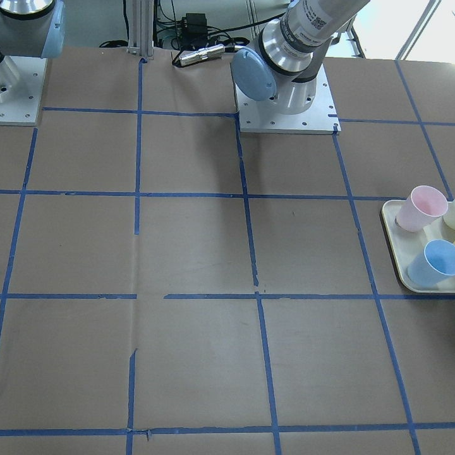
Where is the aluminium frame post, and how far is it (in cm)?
(141, 43), 116.0 cm
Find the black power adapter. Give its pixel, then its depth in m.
(196, 21), 2.284 m
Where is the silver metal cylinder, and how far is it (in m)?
(189, 58), 1.169 m
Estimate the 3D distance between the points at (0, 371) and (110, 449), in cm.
23.4
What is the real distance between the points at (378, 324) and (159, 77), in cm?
78.6
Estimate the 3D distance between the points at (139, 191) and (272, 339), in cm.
41.7
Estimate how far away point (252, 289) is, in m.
0.873
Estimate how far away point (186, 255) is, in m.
0.905
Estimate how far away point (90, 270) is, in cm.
87.1
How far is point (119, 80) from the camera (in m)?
1.146
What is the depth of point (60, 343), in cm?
80.2
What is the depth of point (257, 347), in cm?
81.4
